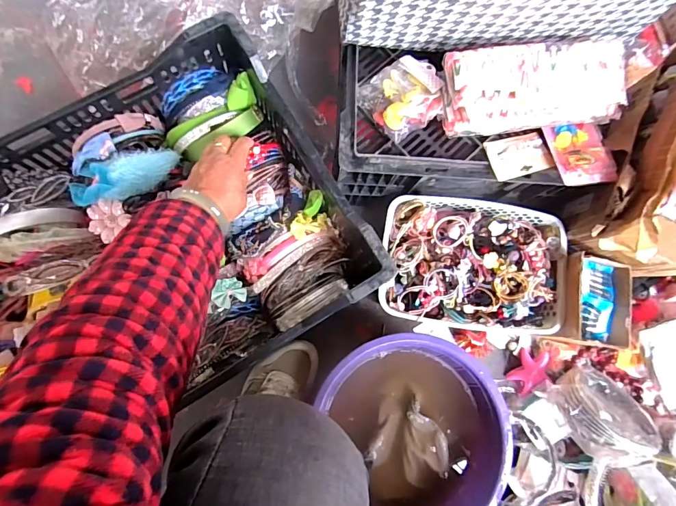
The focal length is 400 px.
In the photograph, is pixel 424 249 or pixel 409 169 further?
pixel 424 249

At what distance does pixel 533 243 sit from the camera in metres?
0.657

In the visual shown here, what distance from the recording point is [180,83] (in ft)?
1.804

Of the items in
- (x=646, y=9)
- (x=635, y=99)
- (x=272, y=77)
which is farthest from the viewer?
(x=272, y=77)

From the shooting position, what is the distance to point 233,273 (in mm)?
582

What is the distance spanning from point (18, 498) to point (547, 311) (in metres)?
0.686

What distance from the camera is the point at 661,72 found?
61.3cm

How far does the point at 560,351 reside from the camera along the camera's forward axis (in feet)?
2.250

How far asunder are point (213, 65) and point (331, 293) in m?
0.357

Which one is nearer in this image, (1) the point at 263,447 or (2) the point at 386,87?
(1) the point at 263,447

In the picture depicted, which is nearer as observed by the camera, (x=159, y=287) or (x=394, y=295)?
(x=159, y=287)

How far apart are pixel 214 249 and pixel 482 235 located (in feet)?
1.423

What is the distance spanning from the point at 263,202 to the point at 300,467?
1.233ft

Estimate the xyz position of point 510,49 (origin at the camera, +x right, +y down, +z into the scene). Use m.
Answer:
(0.216, -0.256, 0.505)

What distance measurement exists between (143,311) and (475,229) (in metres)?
0.516

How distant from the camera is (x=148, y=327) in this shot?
0.938 feet

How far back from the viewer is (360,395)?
62.9cm

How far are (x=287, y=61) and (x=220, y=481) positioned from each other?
684 mm

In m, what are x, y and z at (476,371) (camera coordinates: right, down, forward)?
(0.209, 0.179, 0.606)

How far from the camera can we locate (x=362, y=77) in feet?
1.866

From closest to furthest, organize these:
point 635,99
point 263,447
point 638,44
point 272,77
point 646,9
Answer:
point 263,447 < point 646,9 < point 635,99 < point 272,77 < point 638,44

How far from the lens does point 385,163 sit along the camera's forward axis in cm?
55.6

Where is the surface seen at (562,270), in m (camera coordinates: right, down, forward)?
(0.359, 0.028, 0.644)
